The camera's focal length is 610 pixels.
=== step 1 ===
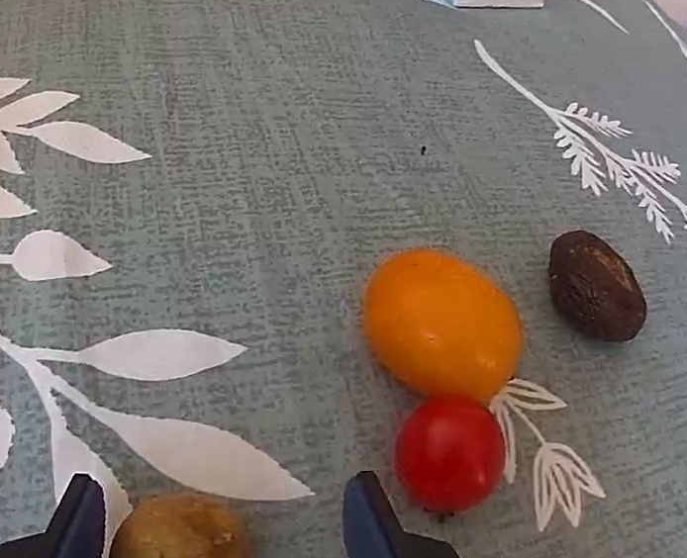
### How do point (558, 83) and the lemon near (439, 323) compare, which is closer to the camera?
lemon near (439, 323)

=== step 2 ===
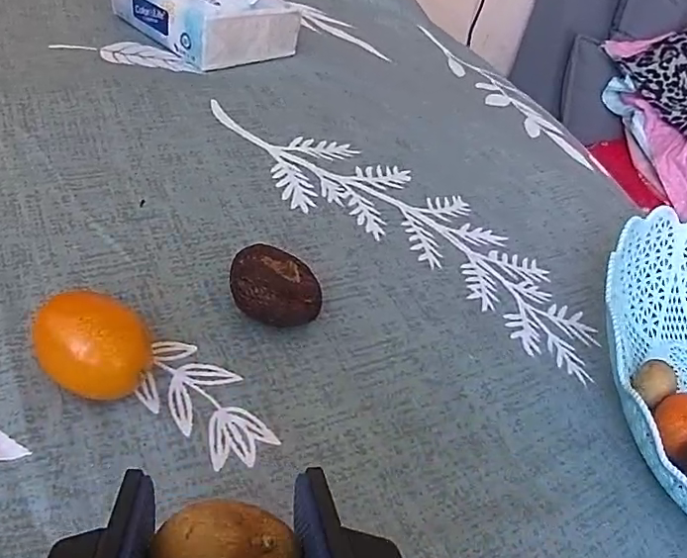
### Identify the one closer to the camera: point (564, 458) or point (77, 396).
point (77, 396)

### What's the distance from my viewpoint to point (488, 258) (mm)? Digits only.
347

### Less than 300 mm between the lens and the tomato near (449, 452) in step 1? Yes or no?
yes

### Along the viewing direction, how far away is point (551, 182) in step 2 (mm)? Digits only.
427

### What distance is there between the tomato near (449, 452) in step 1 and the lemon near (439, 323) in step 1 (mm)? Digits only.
31

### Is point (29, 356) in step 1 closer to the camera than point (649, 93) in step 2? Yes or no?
yes

